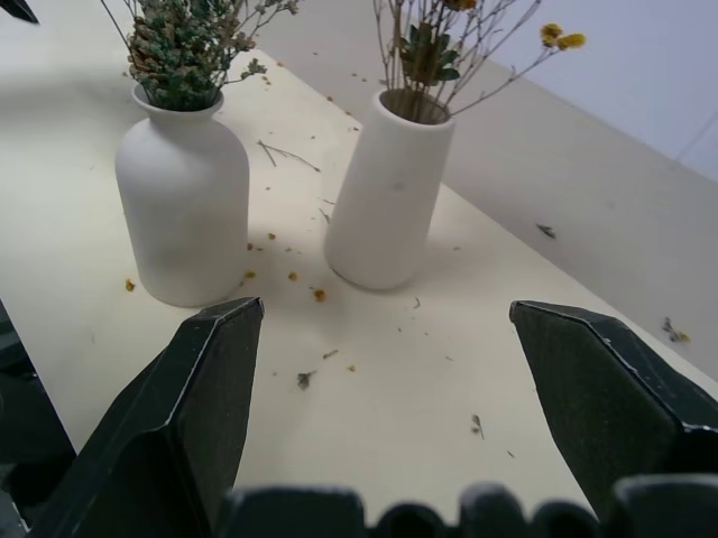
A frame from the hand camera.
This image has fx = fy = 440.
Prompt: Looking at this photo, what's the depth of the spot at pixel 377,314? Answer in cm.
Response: 34.9

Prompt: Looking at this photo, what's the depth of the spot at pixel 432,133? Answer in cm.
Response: 27.2

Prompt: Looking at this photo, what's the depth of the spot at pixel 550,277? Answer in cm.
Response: 42.5

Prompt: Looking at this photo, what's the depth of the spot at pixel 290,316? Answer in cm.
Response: 32.8

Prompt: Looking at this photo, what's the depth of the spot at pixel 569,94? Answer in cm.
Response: 71.2

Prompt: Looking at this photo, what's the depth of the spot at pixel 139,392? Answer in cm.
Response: 6.2

